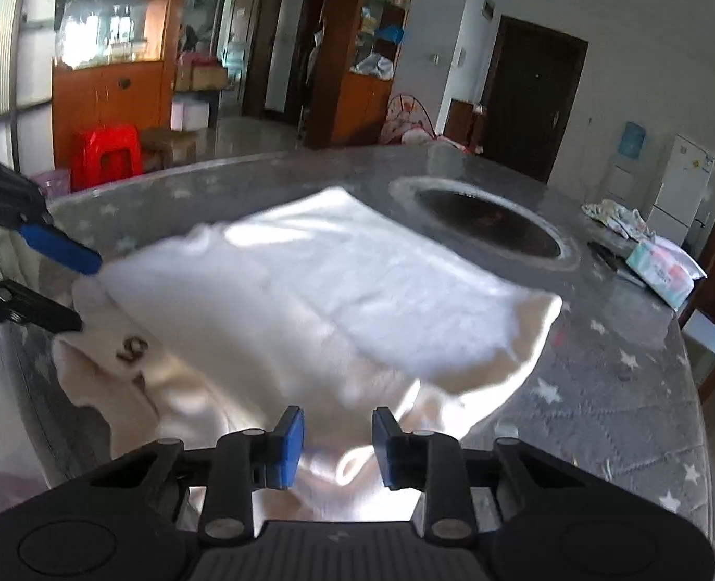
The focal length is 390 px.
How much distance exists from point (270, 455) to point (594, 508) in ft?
0.252

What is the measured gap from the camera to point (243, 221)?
0.344 m

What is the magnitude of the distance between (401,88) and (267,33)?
2.030 metres

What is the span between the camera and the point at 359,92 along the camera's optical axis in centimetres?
332.8

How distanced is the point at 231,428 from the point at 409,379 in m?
0.092

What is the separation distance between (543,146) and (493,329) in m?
4.483

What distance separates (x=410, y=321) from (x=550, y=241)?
39.6 centimetres

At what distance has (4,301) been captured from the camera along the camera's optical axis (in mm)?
127

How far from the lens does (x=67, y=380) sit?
156 millimetres

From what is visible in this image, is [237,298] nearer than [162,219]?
Yes

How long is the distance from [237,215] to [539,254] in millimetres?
382

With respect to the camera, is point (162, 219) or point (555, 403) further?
point (162, 219)

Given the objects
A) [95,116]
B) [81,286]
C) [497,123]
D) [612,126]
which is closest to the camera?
[81,286]

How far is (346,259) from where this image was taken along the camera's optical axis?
32.9cm

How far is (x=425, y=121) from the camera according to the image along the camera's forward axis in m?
3.596

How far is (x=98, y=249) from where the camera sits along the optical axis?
0.279 meters

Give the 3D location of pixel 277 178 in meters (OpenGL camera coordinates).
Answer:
(-0.106, 0.152, -0.501)

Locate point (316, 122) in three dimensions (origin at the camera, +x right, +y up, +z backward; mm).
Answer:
(-363, 1591, -3389)

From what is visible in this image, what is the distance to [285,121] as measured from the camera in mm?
4348

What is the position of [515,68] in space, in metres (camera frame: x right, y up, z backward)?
(1.850, 2.612, -3.704)

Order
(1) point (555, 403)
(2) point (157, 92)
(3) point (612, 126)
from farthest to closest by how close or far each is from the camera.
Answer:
(3) point (612, 126)
(2) point (157, 92)
(1) point (555, 403)

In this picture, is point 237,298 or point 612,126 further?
point 612,126

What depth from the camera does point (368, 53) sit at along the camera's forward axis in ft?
10.945
